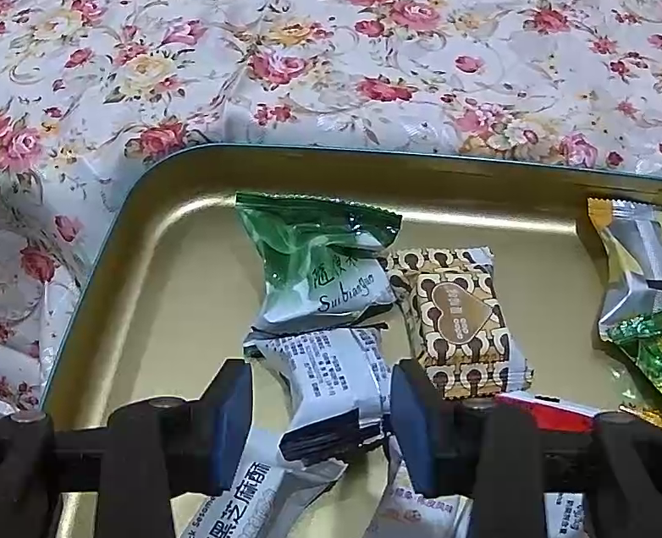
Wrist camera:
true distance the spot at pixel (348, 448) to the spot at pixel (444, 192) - 5 inches
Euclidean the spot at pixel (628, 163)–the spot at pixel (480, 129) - 3 inches
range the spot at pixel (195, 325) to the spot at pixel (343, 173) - 4 inches
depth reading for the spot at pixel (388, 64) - 12 inches
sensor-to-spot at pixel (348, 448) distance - 8 inches
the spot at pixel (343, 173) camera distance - 11 inches
